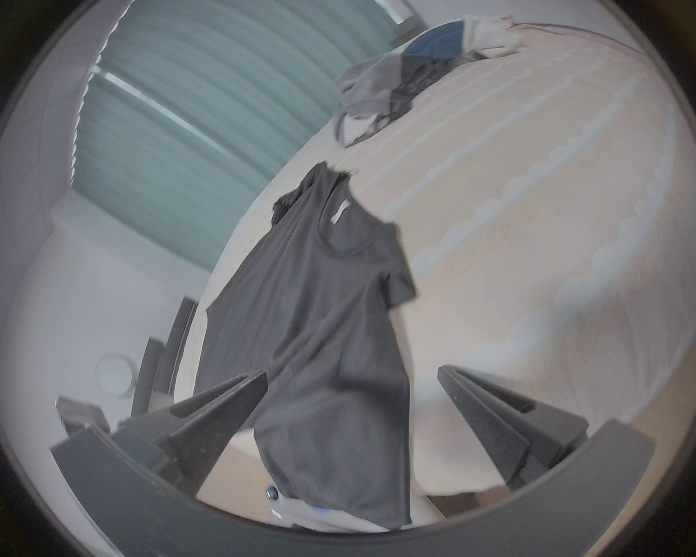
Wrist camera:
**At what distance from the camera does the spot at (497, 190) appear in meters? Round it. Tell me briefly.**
I'd say 0.10 metres.

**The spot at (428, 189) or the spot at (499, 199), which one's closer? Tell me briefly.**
the spot at (499, 199)

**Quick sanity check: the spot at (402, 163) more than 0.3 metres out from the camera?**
no

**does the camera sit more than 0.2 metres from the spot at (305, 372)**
no

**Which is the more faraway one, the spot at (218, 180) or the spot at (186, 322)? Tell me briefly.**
The farther one is the spot at (186, 322).

